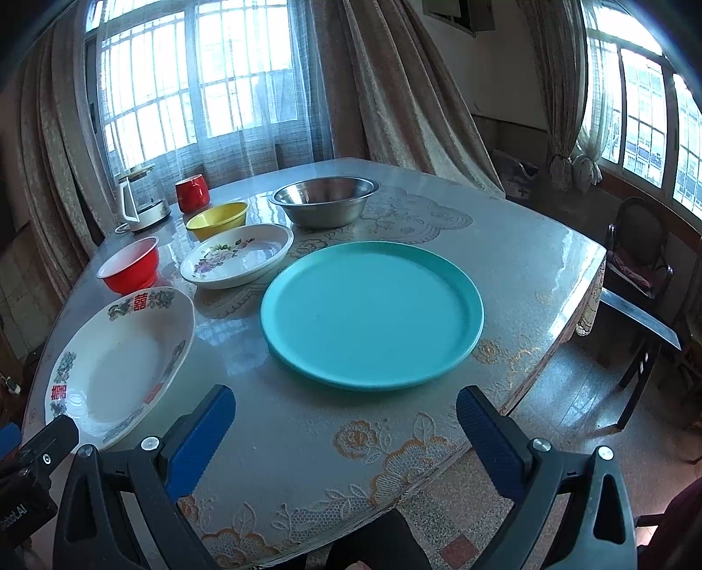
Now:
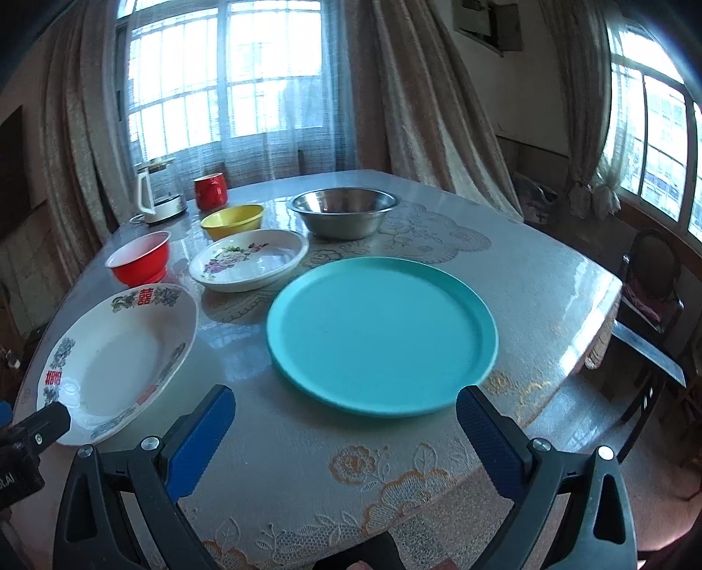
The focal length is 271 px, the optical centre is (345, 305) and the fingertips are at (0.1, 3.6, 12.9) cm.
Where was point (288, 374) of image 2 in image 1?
[288, 360]
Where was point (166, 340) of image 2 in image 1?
[166, 340]
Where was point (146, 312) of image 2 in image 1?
[143, 317]
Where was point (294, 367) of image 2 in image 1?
[292, 353]
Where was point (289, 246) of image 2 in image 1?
[275, 239]
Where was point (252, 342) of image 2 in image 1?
[249, 334]
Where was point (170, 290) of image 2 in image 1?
[164, 292]
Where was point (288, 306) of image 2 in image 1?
[279, 297]
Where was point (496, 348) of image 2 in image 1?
[482, 319]
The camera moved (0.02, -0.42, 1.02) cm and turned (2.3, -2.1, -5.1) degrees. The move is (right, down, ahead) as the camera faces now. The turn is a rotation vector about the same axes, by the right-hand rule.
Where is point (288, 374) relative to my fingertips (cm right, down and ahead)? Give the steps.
Match in image 1: (288, 360)
Lens distortion: small
Without the rotation = (288, 360) rotated by (-2.3, 2.1, 5.1) degrees = (293, 366)
Disparity in y = 366 − 374 = -8 px, too small to triangulate
Depth by eye ≈ 18.0 cm
Right of the camera ≈ -3.9 cm
Down from the camera ≈ 4.7 cm
From the fingertips = (right, down, depth) − fingertips = (-3.9, 4.7, 18.0) − (0.1, 3.6, 12.9) = (-4.0, 1.1, 5.1) cm
Would the fingertips close on that exact spot? no
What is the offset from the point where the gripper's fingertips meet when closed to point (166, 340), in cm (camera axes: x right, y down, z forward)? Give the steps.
Match in image 1: (166, 340)
Lens distortion: too large to triangulate
Depth by eye ≈ 20.7 cm
Right of the camera ≈ -16.3 cm
Down from the camera ≈ 3.1 cm
From the fingertips = (right, down, depth) − fingertips = (-16.3, 3.1, 20.7) − (0.1, 3.6, 12.9) = (-16.4, -0.5, 7.8) cm
Would the fingertips close on that exact spot? no
